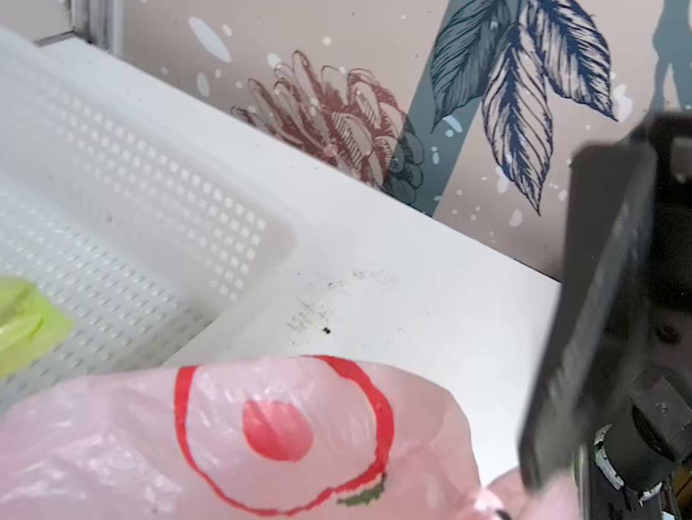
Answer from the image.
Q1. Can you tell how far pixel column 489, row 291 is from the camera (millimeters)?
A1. 594 millimeters

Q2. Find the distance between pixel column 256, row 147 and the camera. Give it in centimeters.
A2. 66.8 centimeters

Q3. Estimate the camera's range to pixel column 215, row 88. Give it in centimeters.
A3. 78.2 centimeters

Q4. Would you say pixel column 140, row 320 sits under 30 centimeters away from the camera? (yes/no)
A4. No

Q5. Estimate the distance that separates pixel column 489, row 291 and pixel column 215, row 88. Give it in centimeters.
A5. 47.8 centimeters

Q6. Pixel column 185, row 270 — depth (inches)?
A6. 18.0 inches

